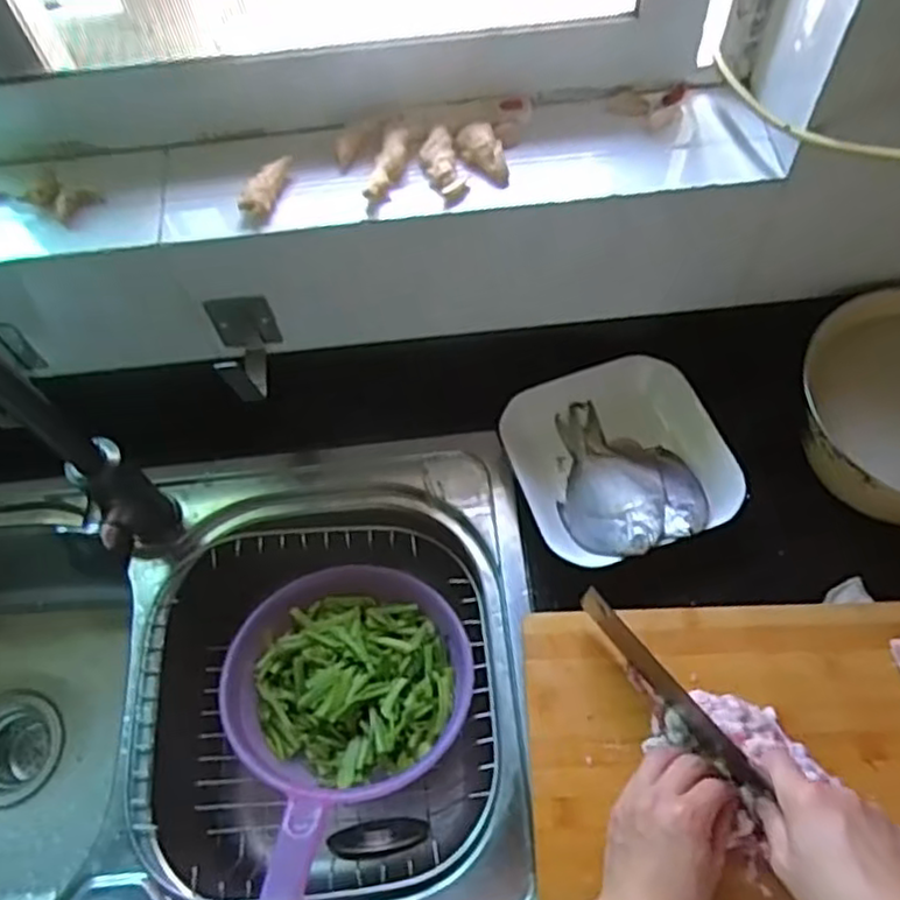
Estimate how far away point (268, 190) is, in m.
0.562
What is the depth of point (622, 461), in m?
0.654
